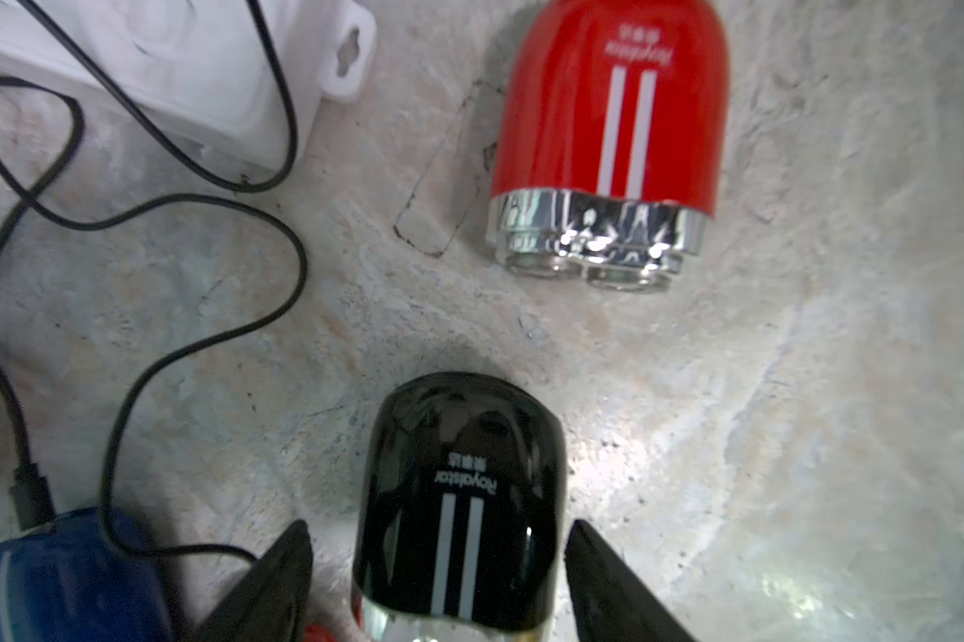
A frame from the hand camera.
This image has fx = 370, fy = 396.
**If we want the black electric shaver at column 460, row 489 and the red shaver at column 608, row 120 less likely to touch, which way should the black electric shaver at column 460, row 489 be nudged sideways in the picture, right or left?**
Left.

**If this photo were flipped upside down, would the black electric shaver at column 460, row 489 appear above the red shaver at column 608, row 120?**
Yes.

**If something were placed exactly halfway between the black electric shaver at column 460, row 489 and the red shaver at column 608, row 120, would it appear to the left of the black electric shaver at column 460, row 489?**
No.

